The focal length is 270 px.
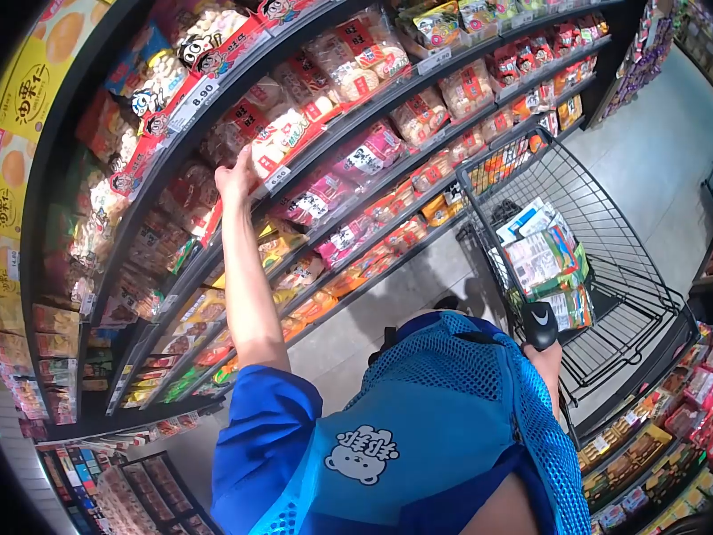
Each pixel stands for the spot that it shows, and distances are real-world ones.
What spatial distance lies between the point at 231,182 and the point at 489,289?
126.1 cm

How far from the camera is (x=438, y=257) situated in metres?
1.381

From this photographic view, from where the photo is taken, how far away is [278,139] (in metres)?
0.445

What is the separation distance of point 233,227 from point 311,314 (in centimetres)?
104.8

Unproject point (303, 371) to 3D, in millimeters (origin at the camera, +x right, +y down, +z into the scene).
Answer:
(-339, 653, 1615)

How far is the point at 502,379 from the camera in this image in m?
0.259

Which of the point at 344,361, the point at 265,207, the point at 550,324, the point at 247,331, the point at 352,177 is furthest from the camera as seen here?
the point at 344,361

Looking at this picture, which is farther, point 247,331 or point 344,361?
point 344,361

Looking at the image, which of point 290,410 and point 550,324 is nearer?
point 290,410

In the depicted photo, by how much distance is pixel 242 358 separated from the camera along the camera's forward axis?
34.3 cm

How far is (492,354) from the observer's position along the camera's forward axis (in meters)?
0.308

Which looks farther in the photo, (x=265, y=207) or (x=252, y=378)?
(x=265, y=207)

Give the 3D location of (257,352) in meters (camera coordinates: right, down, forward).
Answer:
(-0.137, 0.116, 0.344)

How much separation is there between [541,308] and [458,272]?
94.6 cm

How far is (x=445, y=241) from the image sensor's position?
1.385m

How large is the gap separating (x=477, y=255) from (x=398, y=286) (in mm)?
452

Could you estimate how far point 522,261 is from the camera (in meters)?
0.720

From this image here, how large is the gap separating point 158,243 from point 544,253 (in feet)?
3.510

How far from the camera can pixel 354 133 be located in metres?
0.512

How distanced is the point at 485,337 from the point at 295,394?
0.306 meters

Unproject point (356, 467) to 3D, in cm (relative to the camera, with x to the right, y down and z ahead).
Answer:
(-0.3, 15.2, 16.6)

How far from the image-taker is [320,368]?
5.393ft

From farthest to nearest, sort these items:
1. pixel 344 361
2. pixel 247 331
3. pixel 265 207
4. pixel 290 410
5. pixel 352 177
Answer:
pixel 344 361
pixel 352 177
pixel 265 207
pixel 247 331
pixel 290 410
